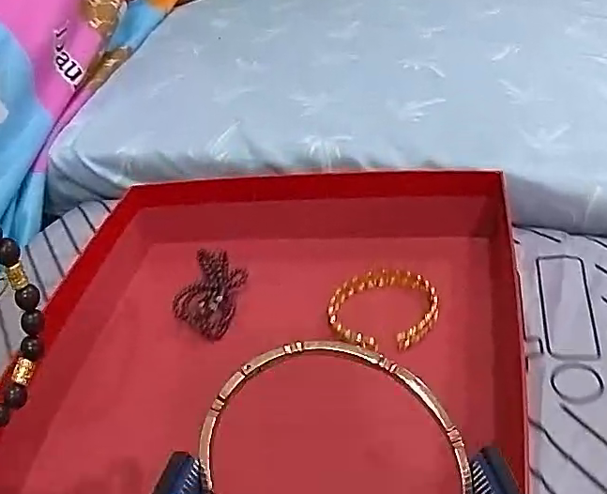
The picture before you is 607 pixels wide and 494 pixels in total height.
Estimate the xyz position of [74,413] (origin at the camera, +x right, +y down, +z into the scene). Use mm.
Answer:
(-126, 87, 290)

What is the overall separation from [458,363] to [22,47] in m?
0.45

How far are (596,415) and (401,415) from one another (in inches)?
3.62

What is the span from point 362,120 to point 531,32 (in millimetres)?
247

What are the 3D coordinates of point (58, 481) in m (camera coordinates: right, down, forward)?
(-0.125, 0.113, 0.256)

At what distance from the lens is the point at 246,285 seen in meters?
0.35

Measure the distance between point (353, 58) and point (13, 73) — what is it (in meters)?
0.31

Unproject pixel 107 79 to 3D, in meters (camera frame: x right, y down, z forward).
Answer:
(-0.214, -0.187, 0.594)

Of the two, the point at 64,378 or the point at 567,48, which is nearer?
the point at 64,378

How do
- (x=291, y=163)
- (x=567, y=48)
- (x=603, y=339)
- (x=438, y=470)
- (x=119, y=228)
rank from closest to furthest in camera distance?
(x=438, y=470), (x=603, y=339), (x=119, y=228), (x=291, y=163), (x=567, y=48)

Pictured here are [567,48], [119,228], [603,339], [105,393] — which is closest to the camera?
[603,339]

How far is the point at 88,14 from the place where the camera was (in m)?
0.57

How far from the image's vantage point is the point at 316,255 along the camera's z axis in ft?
1.17

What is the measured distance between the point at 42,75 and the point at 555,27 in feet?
1.66

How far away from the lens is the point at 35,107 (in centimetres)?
48.4

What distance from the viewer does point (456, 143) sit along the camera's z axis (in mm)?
376

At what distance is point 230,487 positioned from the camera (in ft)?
0.79

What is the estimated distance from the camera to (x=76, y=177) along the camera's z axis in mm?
481

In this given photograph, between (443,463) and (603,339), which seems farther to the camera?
(603,339)

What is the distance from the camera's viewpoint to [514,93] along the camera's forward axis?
423 mm

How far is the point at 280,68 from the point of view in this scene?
1.707 feet

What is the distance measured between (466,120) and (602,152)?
10.0cm

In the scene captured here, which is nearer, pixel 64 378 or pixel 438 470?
pixel 438 470
